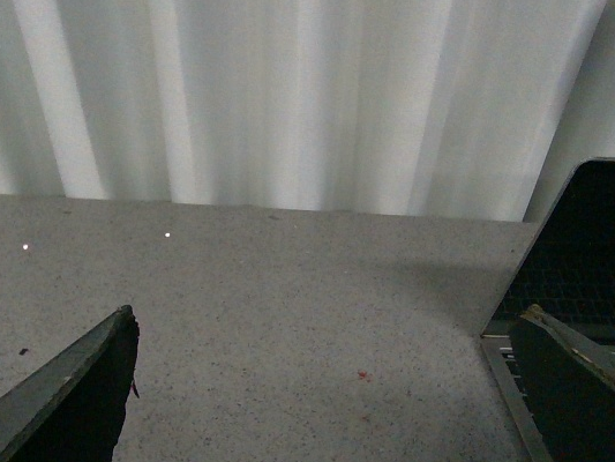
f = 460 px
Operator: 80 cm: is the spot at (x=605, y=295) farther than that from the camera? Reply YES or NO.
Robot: NO.
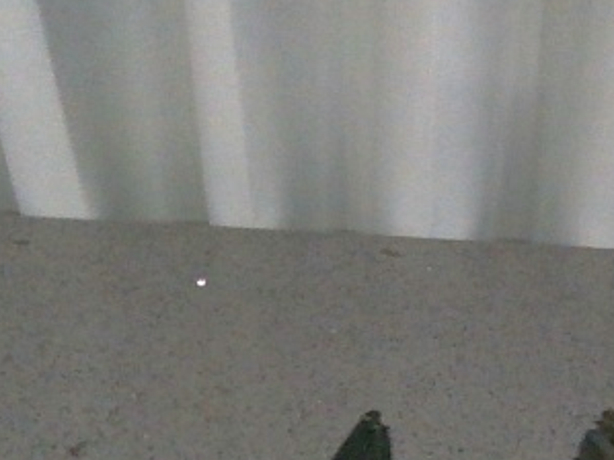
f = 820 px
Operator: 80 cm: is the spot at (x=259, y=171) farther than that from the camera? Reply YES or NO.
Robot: NO.
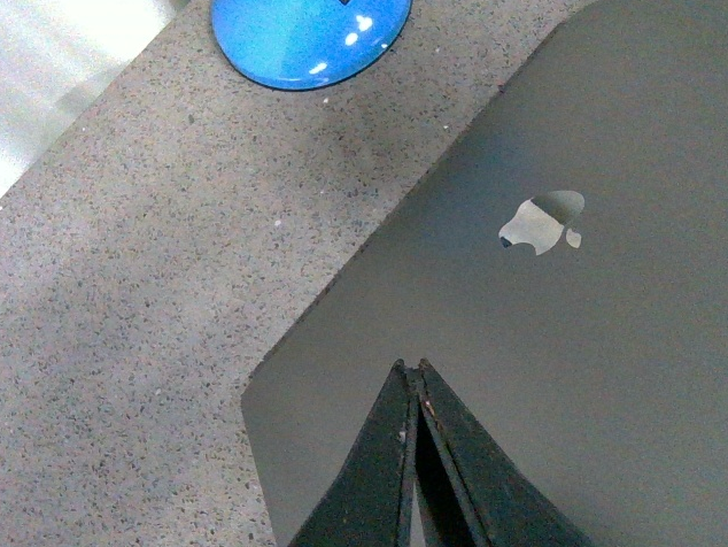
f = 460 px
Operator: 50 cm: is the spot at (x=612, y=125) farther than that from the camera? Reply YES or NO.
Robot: NO.
